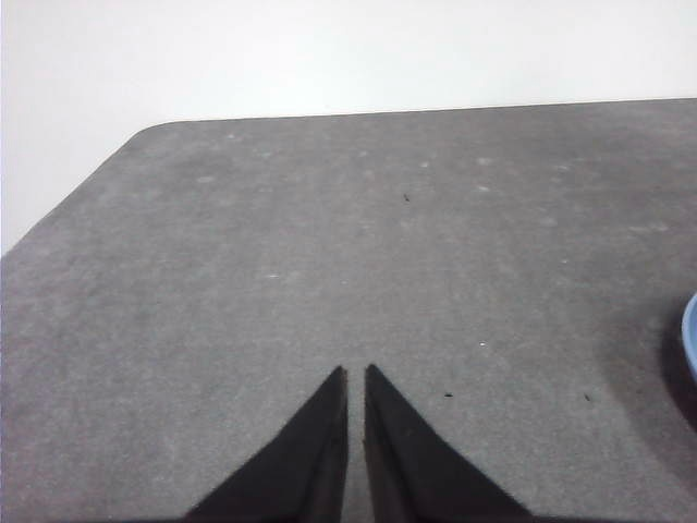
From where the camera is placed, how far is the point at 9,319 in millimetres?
340

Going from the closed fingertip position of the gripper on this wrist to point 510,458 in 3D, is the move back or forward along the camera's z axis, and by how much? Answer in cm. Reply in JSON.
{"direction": "forward", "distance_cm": 11.2}

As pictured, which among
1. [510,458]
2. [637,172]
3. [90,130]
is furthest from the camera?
[90,130]

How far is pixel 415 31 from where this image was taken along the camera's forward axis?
0.653 m

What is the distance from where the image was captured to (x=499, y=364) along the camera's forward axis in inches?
11.28

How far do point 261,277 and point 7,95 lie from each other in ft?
1.850

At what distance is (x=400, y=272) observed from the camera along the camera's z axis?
0.369 m

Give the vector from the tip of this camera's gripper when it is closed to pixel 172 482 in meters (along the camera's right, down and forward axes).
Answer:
(-0.087, 0.073, 0.109)

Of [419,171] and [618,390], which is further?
[419,171]

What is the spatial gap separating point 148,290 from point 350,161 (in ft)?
0.912

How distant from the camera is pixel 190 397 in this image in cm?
27.5

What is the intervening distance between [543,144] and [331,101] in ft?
0.966

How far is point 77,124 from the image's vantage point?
2.309ft

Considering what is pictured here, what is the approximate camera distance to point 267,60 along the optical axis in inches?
26.27

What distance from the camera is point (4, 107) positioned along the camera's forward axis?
2.246 ft

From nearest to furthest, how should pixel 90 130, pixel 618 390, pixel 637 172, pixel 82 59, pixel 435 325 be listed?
pixel 618 390
pixel 435 325
pixel 637 172
pixel 82 59
pixel 90 130

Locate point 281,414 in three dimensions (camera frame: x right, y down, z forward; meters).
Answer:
(-0.040, 0.081, 0.262)

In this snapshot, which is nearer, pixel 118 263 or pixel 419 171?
pixel 118 263

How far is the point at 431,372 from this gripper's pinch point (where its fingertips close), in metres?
0.169

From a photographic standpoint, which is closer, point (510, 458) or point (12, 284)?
point (510, 458)

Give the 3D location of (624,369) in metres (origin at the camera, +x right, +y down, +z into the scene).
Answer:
(0.150, 0.061, 0.279)

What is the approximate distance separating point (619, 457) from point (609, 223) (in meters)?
0.238

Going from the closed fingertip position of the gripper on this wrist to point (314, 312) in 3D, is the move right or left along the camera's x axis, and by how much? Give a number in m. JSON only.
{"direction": "left", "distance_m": 0.030}

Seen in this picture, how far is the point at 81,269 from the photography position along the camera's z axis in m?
0.390

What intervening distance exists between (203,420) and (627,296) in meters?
0.279

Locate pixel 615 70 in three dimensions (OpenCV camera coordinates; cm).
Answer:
(35.9, -26.6, 68.9)

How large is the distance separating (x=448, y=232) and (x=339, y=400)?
1.077ft
